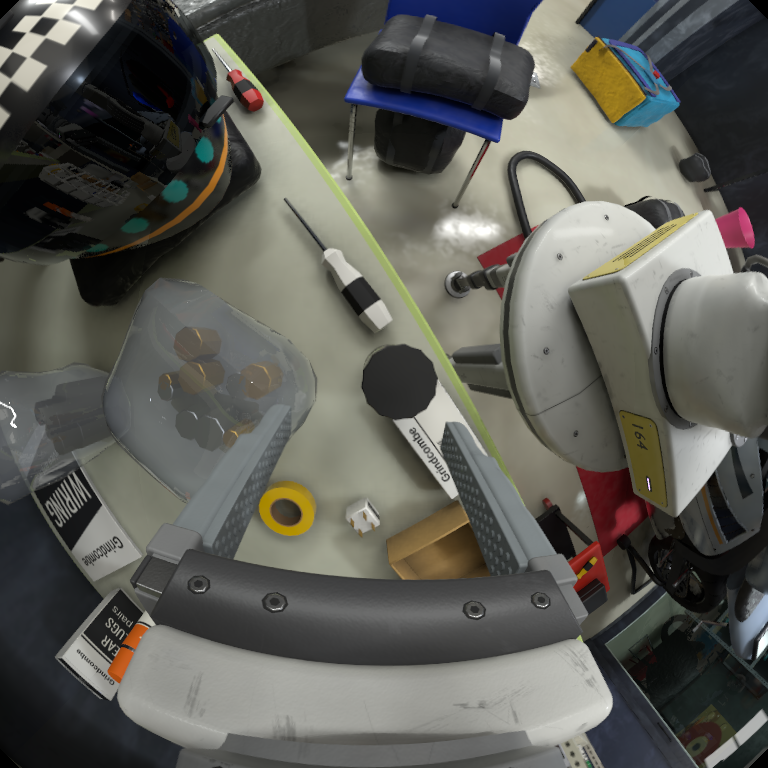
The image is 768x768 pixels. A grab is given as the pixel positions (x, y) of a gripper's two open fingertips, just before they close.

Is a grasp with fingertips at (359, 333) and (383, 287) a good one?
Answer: No

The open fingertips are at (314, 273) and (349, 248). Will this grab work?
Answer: Yes

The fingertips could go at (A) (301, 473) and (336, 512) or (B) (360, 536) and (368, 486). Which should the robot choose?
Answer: B

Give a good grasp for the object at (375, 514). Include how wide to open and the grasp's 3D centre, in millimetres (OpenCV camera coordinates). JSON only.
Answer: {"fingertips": [[344, 522], [381, 503]], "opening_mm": 50, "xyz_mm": [-24, 146, 340]}

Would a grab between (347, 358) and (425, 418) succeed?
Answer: Yes

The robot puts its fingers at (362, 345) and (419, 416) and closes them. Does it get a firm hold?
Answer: Yes

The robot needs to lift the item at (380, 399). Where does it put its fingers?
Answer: [[360, 409], [430, 347]]

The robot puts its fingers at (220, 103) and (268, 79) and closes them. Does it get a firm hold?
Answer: Yes

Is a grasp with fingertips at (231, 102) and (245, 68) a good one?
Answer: No

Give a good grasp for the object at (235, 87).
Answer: [[229, 101], [261, 84]]

